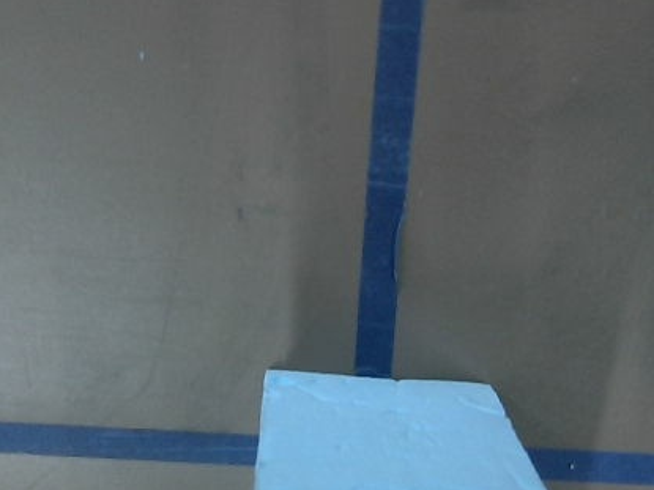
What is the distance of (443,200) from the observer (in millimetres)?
185

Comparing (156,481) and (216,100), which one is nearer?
(216,100)

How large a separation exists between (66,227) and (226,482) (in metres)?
0.084

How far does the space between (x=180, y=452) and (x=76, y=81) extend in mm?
103

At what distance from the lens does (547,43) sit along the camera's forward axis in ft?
0.579

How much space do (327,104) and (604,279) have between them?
8.3 cm

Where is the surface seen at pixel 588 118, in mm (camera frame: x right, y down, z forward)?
(62, -30, 181)

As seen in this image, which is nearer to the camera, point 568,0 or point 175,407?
point 568,0

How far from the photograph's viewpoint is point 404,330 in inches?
7.61

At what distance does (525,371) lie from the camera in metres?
0.197

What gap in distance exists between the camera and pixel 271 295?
0.625ft

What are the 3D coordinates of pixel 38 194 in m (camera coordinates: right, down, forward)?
(-0.073, -0.013, 0.183)

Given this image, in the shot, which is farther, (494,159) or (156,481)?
(156,481)

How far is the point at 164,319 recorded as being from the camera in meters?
0.192

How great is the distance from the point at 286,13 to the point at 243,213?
4.8 cm

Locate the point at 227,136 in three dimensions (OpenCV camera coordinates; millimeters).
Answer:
(-24, -26, 180)

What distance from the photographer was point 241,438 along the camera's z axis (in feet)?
0.658

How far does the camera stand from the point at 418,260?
7.43 inches

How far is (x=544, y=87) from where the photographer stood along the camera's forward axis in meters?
0.179

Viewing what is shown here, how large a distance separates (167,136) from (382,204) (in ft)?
0.182

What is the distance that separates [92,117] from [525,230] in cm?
11.1
